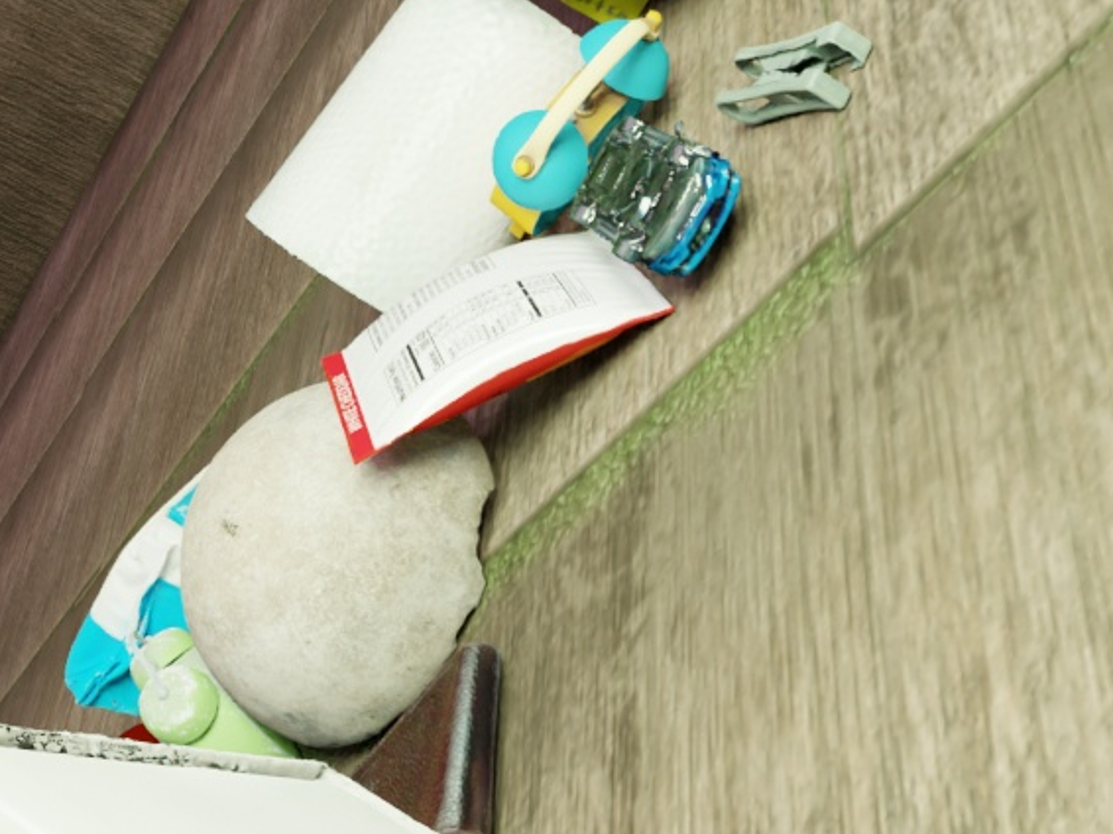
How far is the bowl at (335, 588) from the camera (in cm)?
83.1
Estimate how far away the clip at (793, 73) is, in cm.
69.6
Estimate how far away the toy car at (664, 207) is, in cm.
72.9
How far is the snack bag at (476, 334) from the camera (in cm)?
79.1
